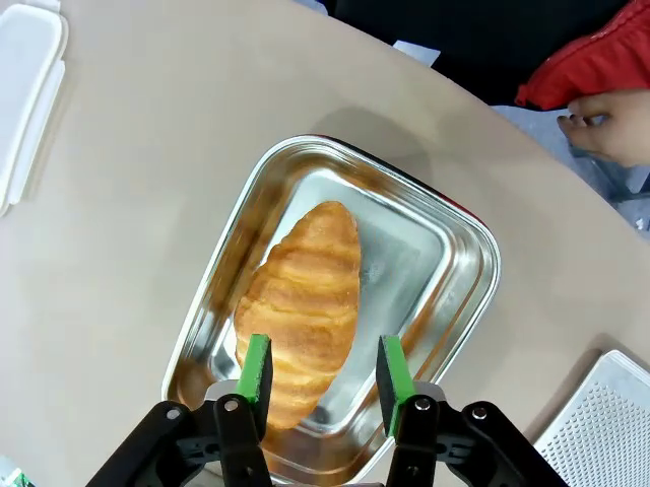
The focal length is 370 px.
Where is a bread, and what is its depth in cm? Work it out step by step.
Position in the image: (301, 298)
Endpoints: (250, 285), (352, 339)
Apparent size = sqrt((352 - 250)**2 + (339 - 285)**2) = 115 px
True size ~ 6.2 cm
Depth = focal length * true size / apparent size = 370 * 6.2 / 115 = 19.9 cm
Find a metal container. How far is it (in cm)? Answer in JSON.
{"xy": [430, 256], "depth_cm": 21.2}
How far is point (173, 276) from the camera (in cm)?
23.1
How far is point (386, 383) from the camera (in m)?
0.12
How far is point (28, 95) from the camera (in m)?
0.21
